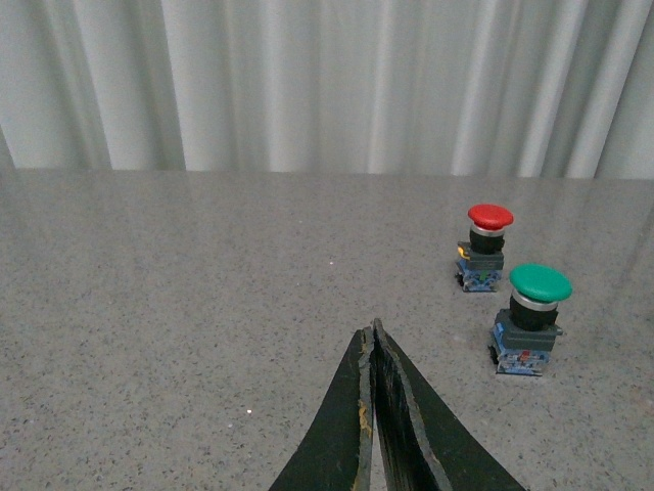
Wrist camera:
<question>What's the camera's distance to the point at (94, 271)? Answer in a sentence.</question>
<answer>The z-distance from the camera to the point at (94, 271) is 0.410 metres.</answer>
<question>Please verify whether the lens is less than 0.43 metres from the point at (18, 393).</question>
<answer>yes</answer>
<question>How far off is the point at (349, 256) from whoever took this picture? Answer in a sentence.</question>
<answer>Along the camera's viewing axis, the point at (349, 256) is 0.440 metres out.</answer>
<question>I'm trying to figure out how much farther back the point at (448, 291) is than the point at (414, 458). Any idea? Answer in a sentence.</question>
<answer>How much farther the point at (448, 291) is than the point at (414, 458) from the camera: 0.319 metres.</answer>
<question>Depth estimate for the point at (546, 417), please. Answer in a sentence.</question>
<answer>The distance from the camera to the point at (546, 417) is 0.262 metres.</answer>
